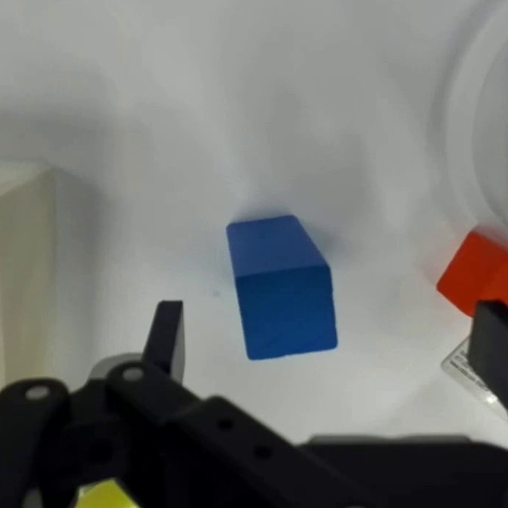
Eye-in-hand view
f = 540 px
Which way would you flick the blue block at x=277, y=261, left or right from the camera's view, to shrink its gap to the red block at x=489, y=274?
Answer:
right
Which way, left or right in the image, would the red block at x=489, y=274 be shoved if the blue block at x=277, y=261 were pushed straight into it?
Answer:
right
